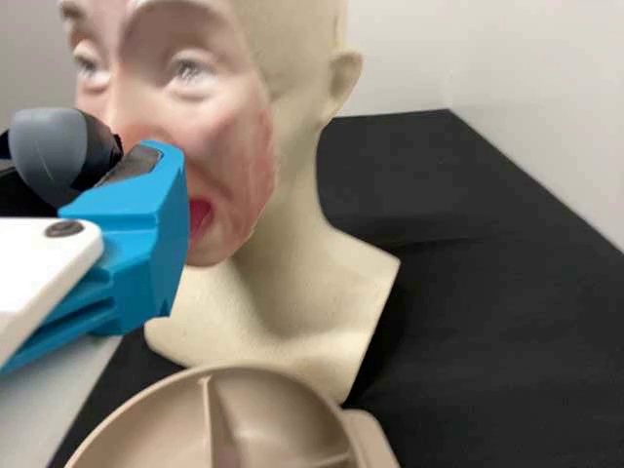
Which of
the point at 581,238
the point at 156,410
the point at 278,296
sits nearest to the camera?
the point at 156,410

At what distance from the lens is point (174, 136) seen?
0.206m

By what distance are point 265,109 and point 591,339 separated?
0.332 meters

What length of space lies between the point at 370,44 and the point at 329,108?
25.43 inches

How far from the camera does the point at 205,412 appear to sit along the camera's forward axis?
0.299 m

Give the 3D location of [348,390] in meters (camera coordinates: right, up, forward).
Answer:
(0.023, -0.124, 0.320)

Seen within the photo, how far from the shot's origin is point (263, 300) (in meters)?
0.336

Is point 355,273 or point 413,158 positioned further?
point 413,158

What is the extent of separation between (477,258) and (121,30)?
39.7 centimetres

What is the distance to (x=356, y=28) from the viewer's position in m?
0.838

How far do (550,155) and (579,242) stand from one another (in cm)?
14.9

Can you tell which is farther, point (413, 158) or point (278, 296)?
point (413, 158)

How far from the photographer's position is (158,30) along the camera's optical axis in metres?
0.191

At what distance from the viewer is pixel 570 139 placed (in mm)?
523

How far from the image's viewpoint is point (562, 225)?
50.1 centimetres

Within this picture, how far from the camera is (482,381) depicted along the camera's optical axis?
0.333 meters

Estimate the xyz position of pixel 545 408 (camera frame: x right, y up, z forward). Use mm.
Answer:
(166, -132, 311)

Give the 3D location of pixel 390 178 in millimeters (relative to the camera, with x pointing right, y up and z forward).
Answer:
(112, 76, 647)

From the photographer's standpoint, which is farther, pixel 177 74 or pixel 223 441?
pixel 223 441

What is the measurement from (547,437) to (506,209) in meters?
0.312

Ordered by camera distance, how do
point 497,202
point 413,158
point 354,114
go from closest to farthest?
point 497,202 → point 413,158 → point 354,114

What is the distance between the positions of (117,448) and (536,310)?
0.357m

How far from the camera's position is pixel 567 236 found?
48.2 centimetres
